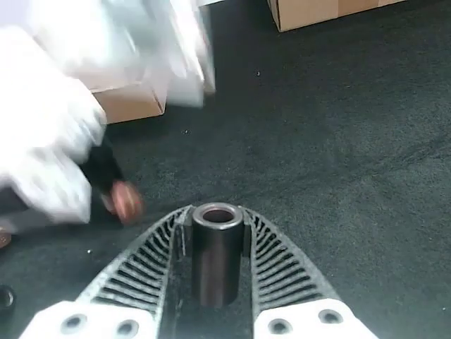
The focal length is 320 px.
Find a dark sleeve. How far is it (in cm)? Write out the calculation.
Pixel: (217, 250)
Endpoints: (218, 203), (218, 307)
Size in the image = 307 − 203 = 104 px
Physical size ≈ 4.2 cm
Distance = focal length × physical size / size in the image = 320 × 4.2 / 104 = 12.9 cm
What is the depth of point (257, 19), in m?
0.38
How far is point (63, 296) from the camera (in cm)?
22.9
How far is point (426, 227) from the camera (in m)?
0.19
